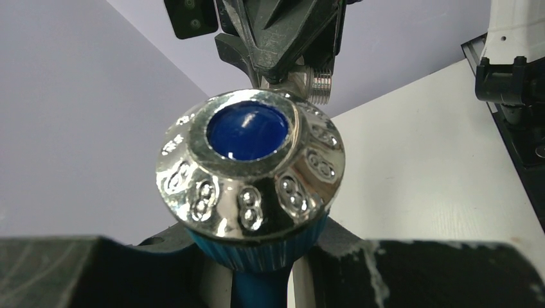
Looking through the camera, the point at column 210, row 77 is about 95 centimeters away.
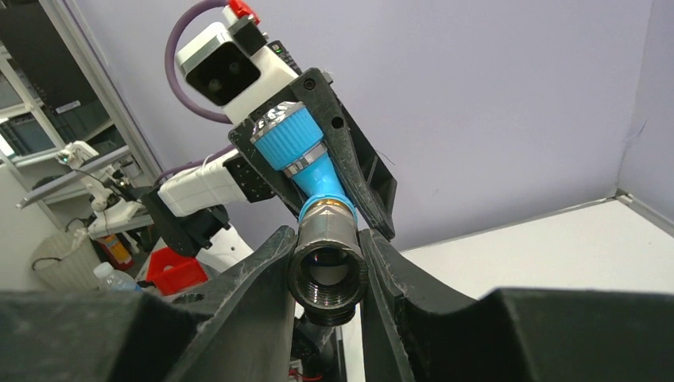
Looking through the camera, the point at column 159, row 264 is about 93 centimeters away.
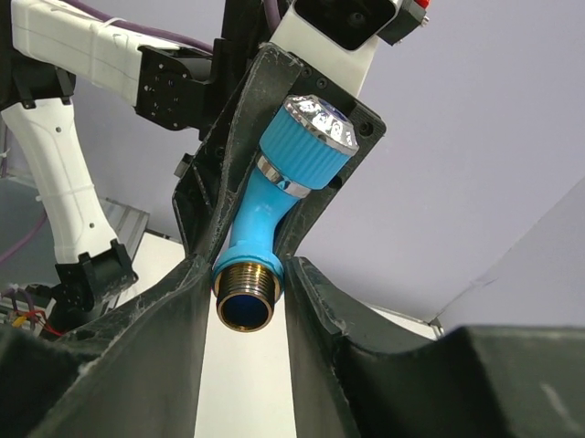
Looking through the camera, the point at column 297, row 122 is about 16 centimeters away.
